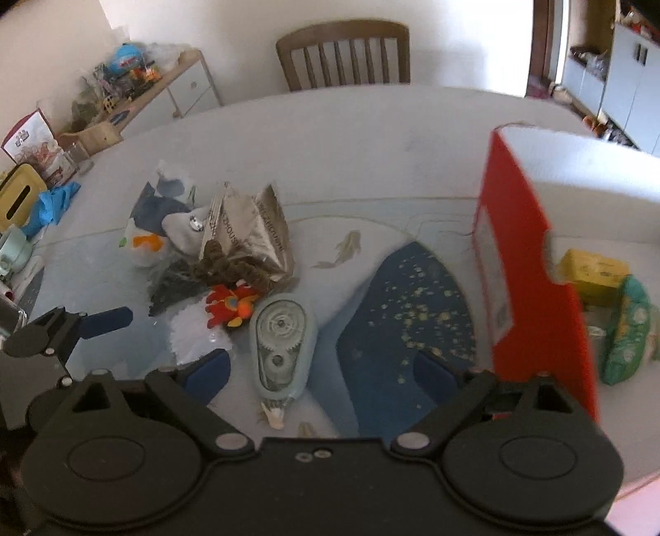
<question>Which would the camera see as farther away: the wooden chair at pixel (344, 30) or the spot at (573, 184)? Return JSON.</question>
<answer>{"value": "wooden chair at pixel (344, 30)"}</answer>
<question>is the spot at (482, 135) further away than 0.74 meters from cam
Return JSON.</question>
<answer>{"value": false}</answer>
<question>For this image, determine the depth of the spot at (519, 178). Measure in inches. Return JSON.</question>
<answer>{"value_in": 5.3}</answer>
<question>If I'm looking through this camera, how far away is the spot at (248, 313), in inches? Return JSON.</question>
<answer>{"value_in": 8.9}</answer>
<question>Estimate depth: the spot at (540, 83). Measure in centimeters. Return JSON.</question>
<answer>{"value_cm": 178.5}</answer>
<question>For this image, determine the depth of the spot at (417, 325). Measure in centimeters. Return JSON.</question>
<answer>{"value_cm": 21.2}</answer>
